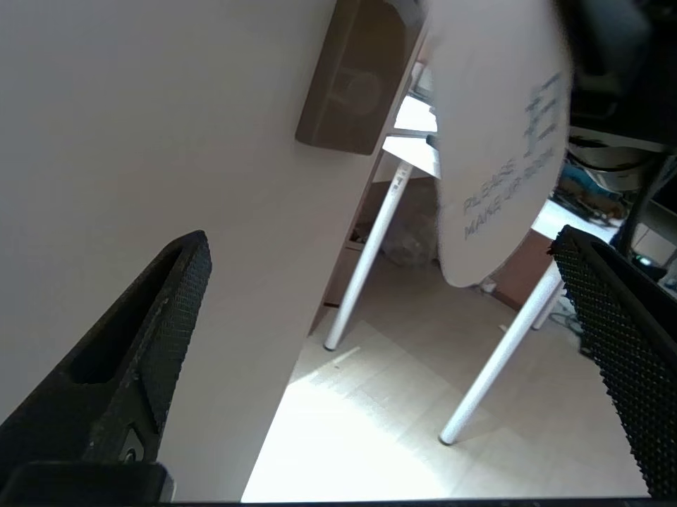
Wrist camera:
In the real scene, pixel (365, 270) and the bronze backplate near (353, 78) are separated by 1034 mm, point to point.
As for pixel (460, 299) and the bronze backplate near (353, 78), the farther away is pixel (460, 299).
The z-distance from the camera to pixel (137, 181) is 323 mm.
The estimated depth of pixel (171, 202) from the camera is 346 mm.
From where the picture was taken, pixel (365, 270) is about 1370 mm away.
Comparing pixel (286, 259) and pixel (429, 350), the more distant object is pixel (429, 350).
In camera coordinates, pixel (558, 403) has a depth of 1653 mm.
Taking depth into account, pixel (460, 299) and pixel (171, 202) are 1868 mm apart.
